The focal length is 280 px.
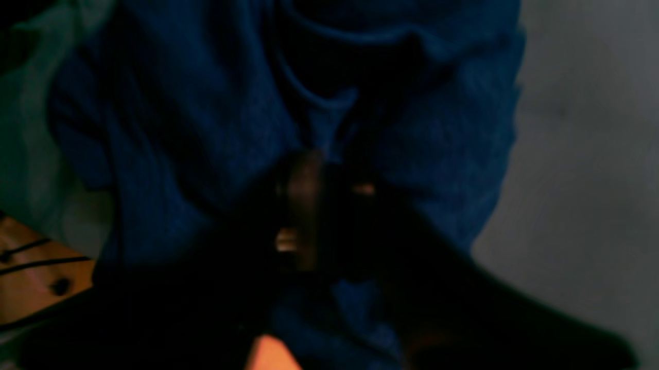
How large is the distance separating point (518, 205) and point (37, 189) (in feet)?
1.00

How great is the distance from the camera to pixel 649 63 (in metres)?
0.12

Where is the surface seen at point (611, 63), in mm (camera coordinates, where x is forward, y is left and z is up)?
(123, -124, 54)

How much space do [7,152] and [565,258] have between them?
0.35 meters

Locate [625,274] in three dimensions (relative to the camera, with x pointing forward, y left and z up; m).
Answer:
(0.130, -0.139, -0.042)

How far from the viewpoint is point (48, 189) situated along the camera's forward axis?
19.5 centimetres

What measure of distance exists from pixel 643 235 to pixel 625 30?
0.09 meters

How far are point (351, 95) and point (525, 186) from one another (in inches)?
3.69

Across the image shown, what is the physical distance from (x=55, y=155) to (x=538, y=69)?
0.29 metres

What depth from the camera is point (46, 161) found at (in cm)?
19.2

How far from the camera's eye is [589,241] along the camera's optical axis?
13.1cm

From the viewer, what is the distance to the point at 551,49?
0.414 feet

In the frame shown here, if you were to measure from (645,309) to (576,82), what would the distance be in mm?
112

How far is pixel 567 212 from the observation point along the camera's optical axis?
0.13 m

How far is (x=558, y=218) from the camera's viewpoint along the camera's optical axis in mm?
133

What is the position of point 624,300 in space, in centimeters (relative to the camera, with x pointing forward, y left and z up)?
(13.1, -13.9, -5.5)

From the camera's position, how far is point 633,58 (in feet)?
0.40

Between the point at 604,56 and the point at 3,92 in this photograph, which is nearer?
the point at 604,56

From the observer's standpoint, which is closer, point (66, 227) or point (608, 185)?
point (608, 185)

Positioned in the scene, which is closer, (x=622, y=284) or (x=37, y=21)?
(x=622, y=284)

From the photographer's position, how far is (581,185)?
0.13m
